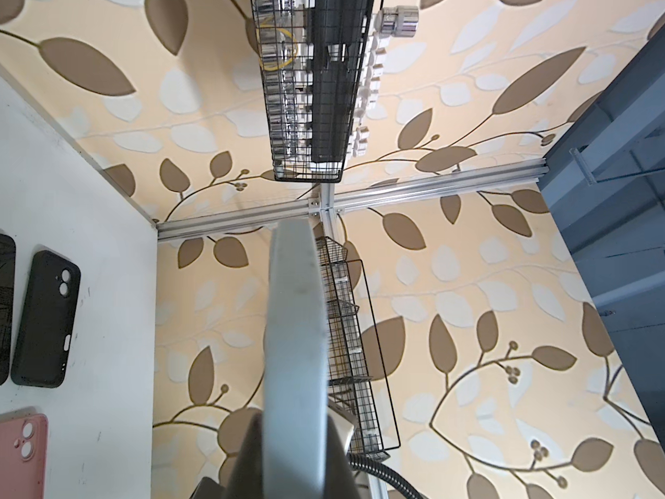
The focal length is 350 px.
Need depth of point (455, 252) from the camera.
It's about 849 mm away.
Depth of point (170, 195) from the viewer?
I'd estimate 722 mm.
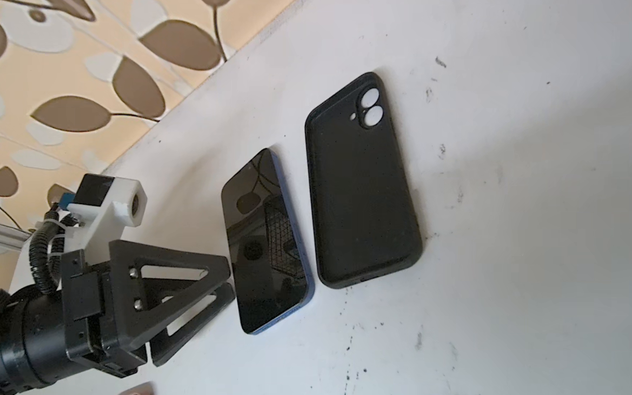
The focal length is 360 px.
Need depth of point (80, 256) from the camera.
It's about 227 mm away.
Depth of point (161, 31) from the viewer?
I'd estimate 472 mm.
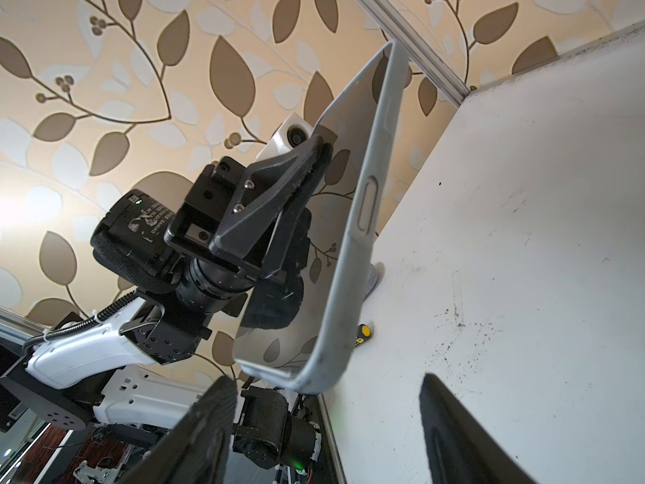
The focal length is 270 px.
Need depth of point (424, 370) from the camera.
It's about 368 mm away.
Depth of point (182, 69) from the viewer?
I'd estimate 589 mm.
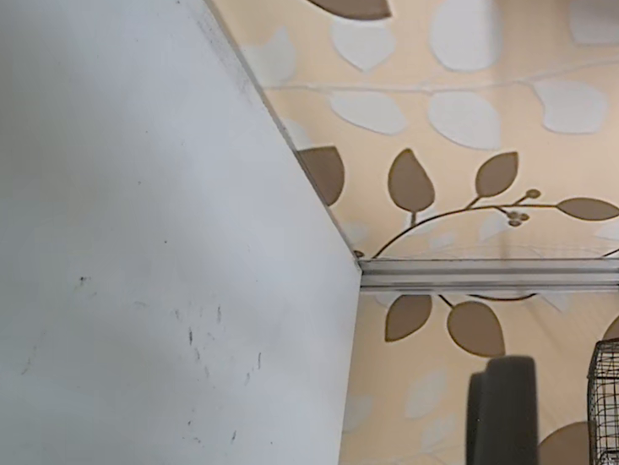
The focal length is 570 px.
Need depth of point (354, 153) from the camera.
It's about 645 mm away.
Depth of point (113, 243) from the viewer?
I'd estimate 374 mm.
